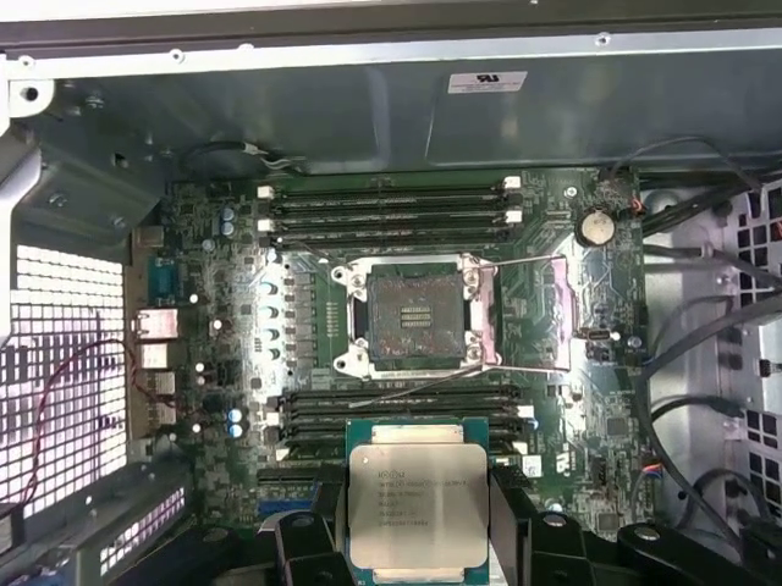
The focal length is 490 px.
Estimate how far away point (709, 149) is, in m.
0.282
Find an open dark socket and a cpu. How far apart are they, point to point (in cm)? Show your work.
Open dark socket: at (416, 318), depth ≈ 30.0 cm
Cpu: at (418, 503), depth ≈ 14.4 cm
Offset across the image ≈ 5.0 cm
Depth offset = 30.0 - 14.4 = 15.6 cm
Distance = sqrt(offset across the image^2 + depth offset^2) = sqrt(5.0^2 + 15.6^2) = 16.4 cm
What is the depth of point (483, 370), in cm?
30.0
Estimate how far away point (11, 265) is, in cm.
17.3
